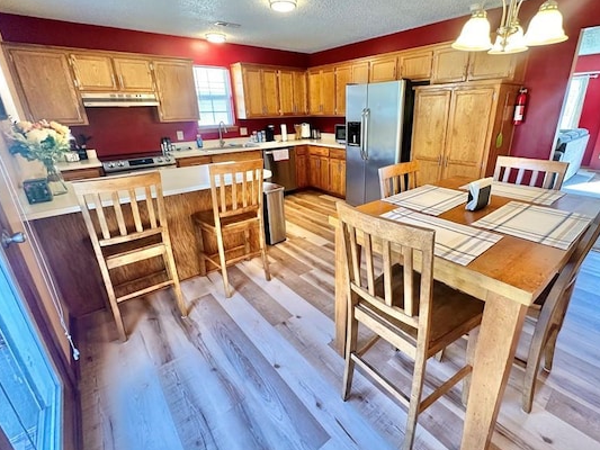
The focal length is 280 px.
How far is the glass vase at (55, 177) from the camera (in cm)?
213.1
